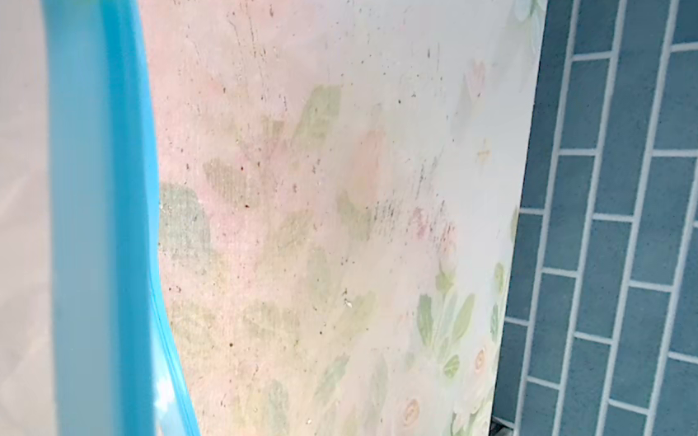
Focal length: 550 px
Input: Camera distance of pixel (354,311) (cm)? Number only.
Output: 39.8
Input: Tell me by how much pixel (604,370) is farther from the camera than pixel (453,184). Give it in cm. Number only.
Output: 19.5
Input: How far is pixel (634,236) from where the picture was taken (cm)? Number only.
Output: 69.1
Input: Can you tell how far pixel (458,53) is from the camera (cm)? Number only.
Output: 49.0
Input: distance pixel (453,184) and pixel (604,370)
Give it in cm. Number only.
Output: 33.0
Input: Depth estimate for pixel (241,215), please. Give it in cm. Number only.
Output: 28.8
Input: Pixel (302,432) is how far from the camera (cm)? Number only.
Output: 35.9
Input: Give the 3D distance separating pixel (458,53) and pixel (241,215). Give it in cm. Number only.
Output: 26.9
